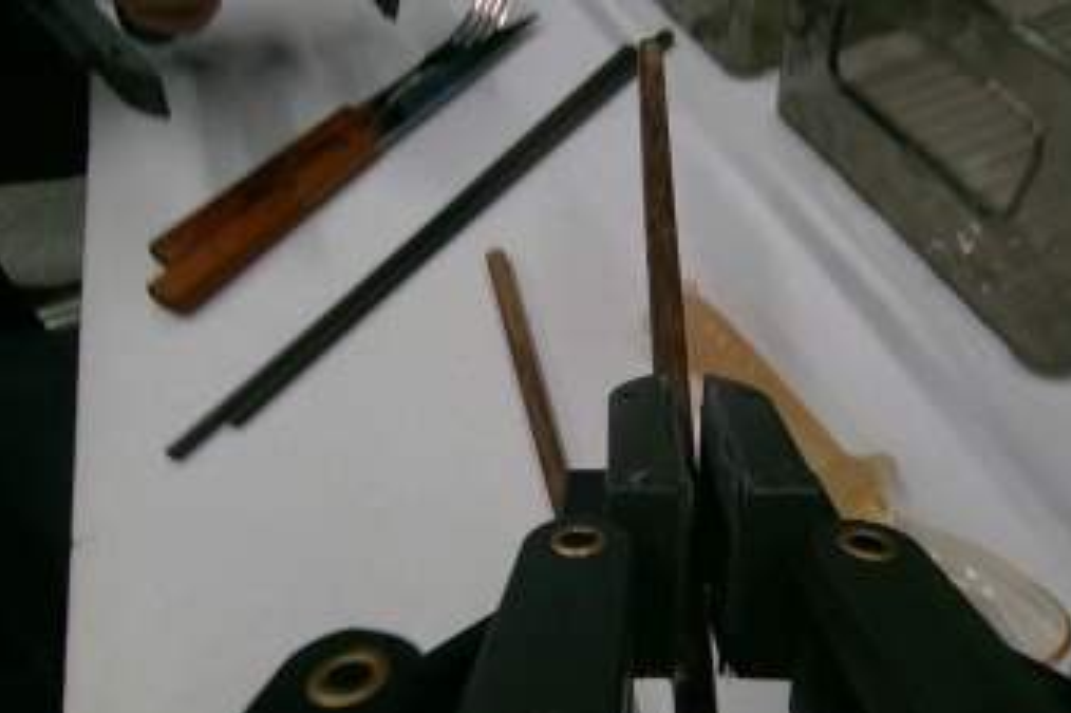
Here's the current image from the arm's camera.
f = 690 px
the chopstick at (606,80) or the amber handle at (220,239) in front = The amber handle
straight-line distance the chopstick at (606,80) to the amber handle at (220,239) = 16.1 centimetres
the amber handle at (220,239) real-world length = 10.7 centimetres
